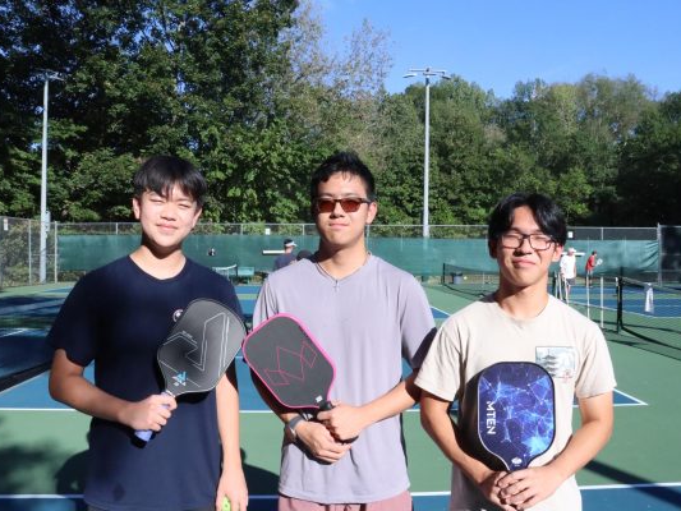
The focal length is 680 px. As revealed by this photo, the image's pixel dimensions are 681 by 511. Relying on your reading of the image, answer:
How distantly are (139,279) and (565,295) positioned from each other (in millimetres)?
18264

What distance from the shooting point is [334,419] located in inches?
93.5

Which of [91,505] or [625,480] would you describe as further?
[625,480]

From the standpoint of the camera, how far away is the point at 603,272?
2920 centimetres

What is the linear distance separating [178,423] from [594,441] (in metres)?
1.43

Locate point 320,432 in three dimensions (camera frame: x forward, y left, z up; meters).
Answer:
(2.40, 0.07, -0.62)

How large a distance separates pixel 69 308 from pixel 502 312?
59.4 inches

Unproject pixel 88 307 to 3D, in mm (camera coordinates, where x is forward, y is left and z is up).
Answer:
(2339, 858, -176)

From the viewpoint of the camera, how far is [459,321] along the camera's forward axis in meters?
2.42

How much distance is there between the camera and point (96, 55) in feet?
103

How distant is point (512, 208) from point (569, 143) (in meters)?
50.1

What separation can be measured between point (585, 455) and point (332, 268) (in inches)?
43.5

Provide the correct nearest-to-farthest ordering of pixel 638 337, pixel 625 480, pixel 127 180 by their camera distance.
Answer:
1. pixel 625 480
2. pixel 638 337
3. pixel 127 180

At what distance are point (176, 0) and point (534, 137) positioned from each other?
3136cm

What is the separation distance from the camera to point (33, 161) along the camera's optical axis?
3173 centimetres

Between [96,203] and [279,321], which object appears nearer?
[279,321]

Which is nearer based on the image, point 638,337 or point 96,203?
point 638,337

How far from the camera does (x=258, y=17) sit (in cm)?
3269

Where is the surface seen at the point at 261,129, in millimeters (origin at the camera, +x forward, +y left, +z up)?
(34472, 3987, 6337)

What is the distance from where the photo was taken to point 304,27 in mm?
37299

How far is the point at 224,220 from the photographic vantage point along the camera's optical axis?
34.2m

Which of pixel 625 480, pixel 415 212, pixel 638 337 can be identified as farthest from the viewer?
pixel 415 212

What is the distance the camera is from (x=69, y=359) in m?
2.34
